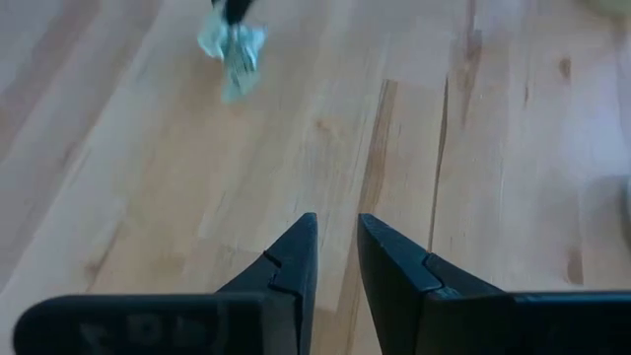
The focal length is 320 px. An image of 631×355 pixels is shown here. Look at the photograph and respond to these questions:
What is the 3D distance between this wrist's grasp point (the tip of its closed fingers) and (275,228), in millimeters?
82

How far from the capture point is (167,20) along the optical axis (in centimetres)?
24.1

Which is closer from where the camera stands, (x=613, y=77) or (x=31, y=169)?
(x=31, y=169)

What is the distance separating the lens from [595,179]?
0.198 m

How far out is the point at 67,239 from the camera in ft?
0.591

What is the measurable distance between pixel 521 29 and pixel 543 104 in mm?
67

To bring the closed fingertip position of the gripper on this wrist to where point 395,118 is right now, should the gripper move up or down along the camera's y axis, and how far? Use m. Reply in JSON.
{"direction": "up", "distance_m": 0.056}

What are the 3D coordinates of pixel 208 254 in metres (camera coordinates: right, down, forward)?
(-0.058, 0.044, 0.178)

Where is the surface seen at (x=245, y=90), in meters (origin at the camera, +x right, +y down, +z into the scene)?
(-0.047, -0.058, 0.219)

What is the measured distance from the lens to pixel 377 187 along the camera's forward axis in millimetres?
194

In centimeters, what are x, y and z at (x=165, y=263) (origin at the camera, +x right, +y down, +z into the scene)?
(-8.2, 4.8, 17.6)

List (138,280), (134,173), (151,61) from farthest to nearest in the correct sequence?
(151,61) → (134,173) → (138,280)

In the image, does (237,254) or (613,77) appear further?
(613,77)

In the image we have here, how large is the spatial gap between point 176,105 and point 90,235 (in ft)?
0.310

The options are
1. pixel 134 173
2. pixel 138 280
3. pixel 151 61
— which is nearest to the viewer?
pixel 138 280

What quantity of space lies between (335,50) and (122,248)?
0.616 ft

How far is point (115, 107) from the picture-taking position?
0.212 meters

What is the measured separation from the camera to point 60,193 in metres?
0.190

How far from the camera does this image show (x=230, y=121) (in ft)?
0.687

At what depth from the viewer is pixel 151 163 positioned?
0.650ft

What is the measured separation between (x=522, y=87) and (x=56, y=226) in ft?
1.017

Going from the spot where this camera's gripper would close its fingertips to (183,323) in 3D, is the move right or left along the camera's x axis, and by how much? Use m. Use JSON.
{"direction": "left", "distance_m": 0.025}

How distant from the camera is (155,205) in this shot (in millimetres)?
188

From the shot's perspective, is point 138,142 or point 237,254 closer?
point 237,254

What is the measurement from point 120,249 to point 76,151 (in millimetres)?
74

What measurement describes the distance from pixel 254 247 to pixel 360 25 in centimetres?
17.9

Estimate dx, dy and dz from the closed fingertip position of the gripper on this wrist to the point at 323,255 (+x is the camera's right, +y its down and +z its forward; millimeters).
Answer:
(-5, 26, 70)
